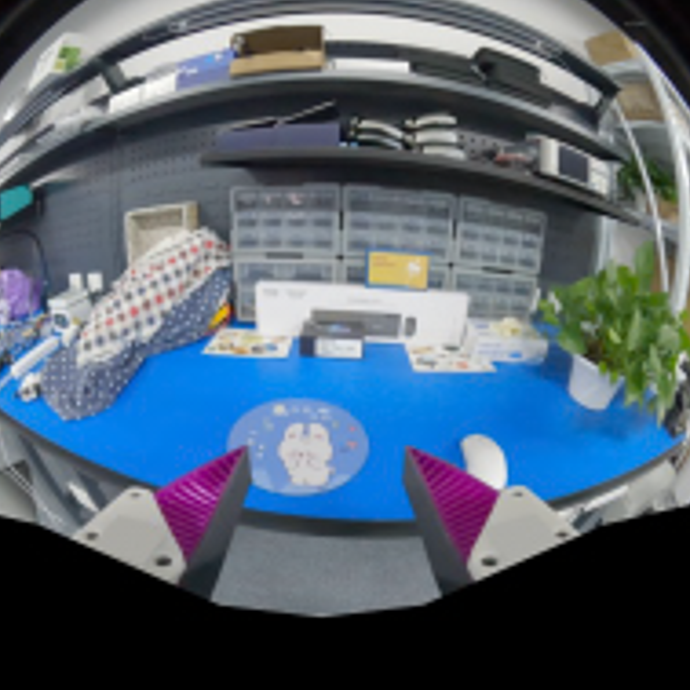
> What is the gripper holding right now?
Nothing; it's open and empty.
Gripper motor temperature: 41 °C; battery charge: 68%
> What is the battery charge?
68%
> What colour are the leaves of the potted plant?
The plant's leaves are green.
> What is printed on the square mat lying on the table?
The mat is round rather than square, and it has a white cartoon figure on it.
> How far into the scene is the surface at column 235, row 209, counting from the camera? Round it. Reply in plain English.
Estimated at 0.74 meters.
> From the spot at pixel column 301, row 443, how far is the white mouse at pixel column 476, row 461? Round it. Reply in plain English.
About 0.26 meters apart.
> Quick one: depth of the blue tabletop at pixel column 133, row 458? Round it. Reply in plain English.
0.39 meters from the camera.
